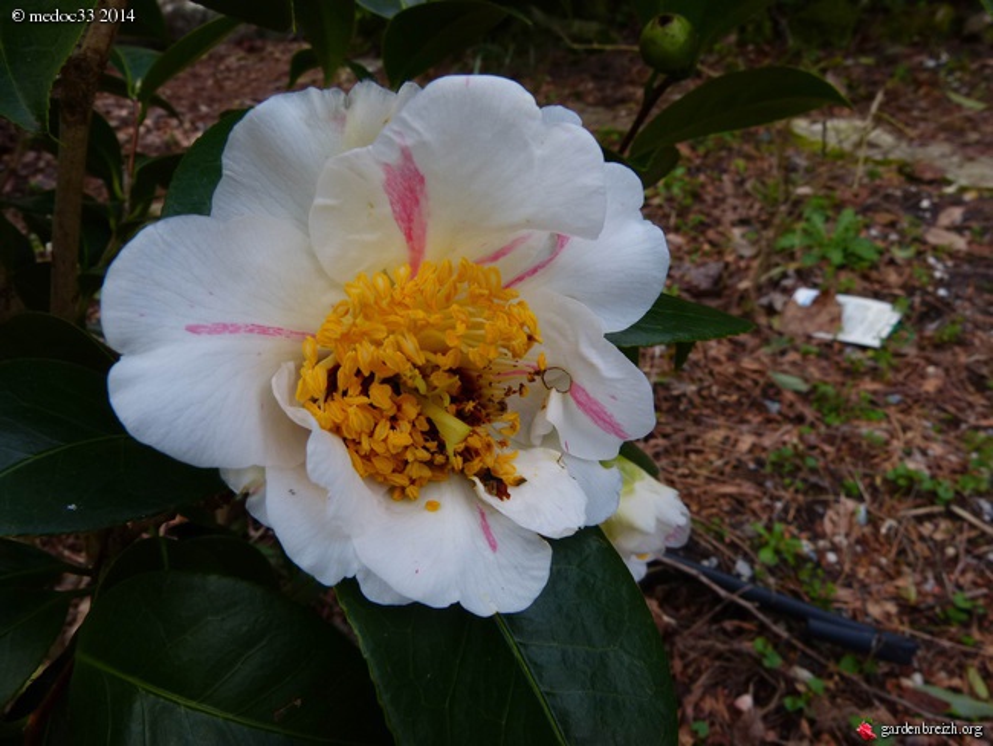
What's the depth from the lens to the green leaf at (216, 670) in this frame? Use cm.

26.2

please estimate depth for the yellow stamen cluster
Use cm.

26.2

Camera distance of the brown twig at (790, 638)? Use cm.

50.5

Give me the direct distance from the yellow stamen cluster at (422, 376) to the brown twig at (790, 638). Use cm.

29.4

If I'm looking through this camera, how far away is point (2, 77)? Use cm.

24.2

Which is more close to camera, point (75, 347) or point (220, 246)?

point (220, 246)

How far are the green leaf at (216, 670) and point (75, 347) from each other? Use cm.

8.0

